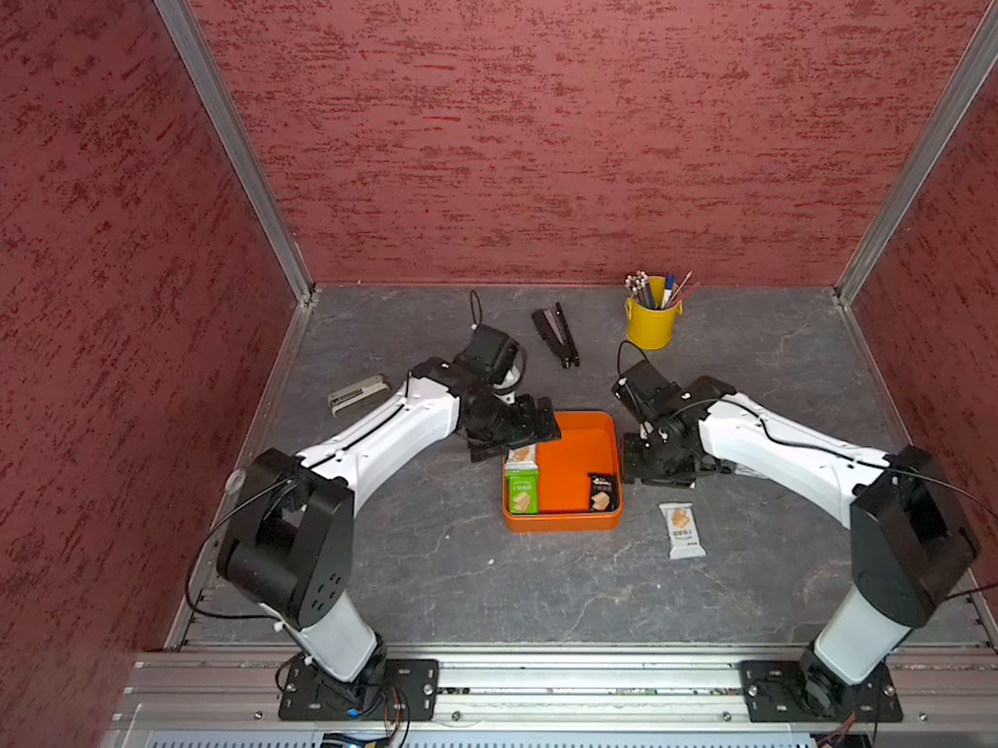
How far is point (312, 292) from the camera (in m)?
1.256
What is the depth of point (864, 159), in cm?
103.1
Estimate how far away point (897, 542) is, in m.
0.453
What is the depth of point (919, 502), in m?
0.509
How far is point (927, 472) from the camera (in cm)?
47.8
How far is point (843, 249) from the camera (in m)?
1.194
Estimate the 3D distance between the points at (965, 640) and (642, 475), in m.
0.526
